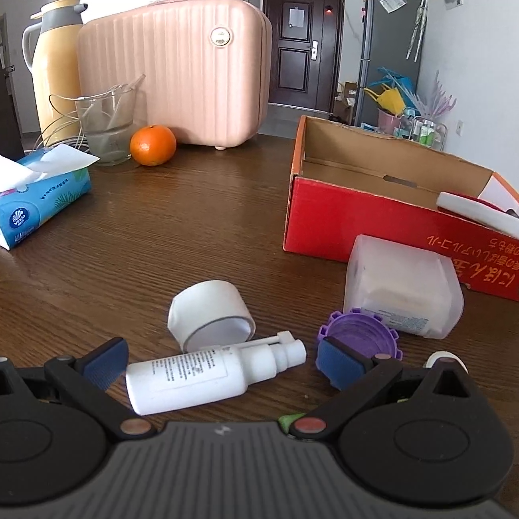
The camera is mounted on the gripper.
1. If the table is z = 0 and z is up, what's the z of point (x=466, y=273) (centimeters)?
~2.1 cm
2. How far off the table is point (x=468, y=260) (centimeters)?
~3.5 cm
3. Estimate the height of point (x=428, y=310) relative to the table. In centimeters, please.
~3.1 cm
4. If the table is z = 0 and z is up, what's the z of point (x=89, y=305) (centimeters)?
~0.0 cm
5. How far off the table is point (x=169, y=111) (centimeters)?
~6.5 cm
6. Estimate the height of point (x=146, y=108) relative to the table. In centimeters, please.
~6.9 cm
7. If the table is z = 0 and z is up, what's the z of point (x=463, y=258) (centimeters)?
~3.7 cm
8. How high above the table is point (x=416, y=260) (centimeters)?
~4.0 cm
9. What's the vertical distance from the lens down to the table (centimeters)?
~15.8 cm
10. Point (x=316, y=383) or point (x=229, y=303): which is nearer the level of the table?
point (x=316, y=383)
